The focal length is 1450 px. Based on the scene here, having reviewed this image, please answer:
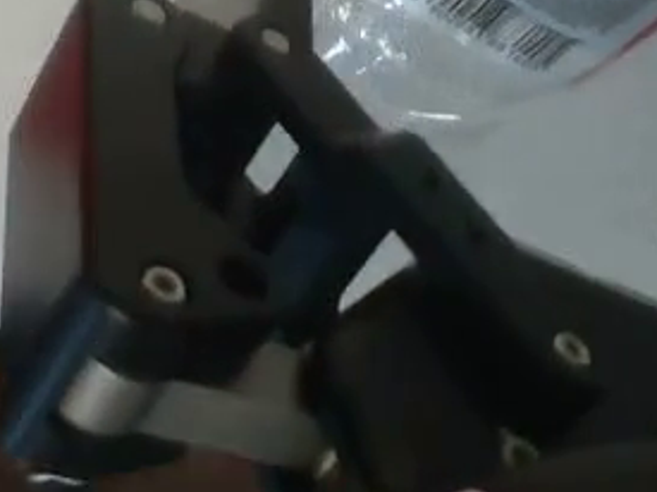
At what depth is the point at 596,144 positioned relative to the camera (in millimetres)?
418

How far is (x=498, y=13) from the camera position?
267mm

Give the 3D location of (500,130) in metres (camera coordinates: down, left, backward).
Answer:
(-0.034, -0.050, -0.421)

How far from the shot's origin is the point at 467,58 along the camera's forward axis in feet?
0.924

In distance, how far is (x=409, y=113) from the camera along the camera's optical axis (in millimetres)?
306

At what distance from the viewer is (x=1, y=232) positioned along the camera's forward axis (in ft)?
1.860

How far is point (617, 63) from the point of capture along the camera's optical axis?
379 mm

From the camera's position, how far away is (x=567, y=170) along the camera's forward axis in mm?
434

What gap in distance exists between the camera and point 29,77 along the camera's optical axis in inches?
17.82

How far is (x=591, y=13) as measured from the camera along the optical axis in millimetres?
259
